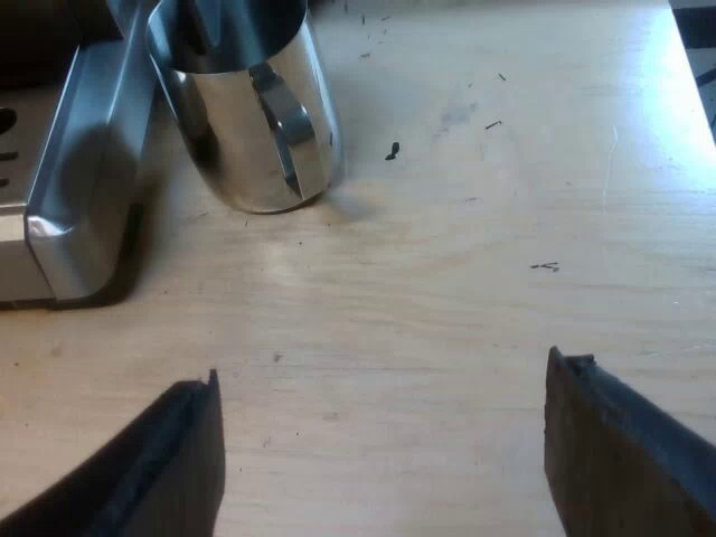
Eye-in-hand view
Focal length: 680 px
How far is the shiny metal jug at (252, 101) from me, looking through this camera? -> 0.286 metres
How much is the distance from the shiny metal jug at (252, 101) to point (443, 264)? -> 0.114 metres
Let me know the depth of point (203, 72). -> 0.324 metres
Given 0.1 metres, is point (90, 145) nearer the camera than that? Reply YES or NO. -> NO
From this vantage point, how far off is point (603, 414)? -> 0.094 metres
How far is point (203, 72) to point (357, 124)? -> 0.092 metres
